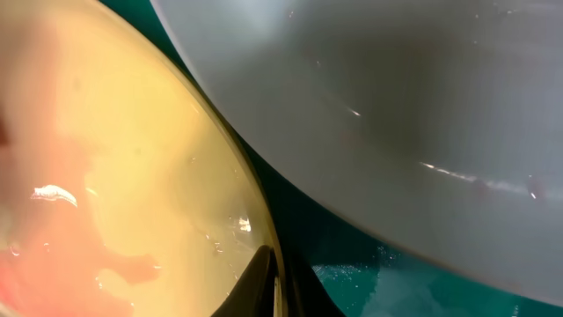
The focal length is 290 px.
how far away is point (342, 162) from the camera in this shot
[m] The camera is 0.084 meters from point (342, 162).
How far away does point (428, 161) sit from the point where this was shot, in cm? 7.9 centimeters.
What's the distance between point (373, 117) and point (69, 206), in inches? About 4.9 inches, straight-line.
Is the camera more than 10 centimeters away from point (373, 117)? No.
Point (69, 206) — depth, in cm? 11.9 centimeters, roughly.
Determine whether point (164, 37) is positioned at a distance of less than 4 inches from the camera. Yes.
